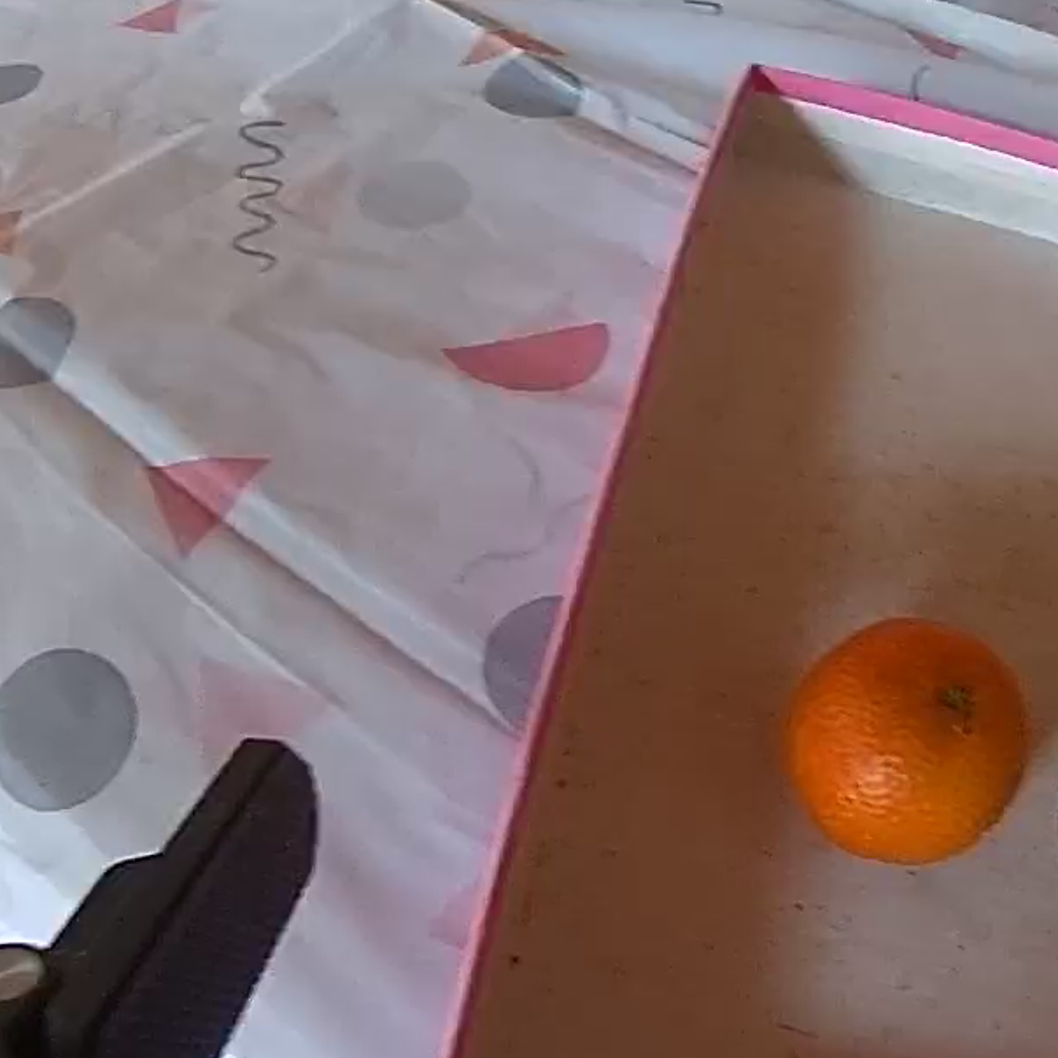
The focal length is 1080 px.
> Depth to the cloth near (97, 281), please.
23.3cm
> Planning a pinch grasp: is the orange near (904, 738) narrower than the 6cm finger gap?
Yes
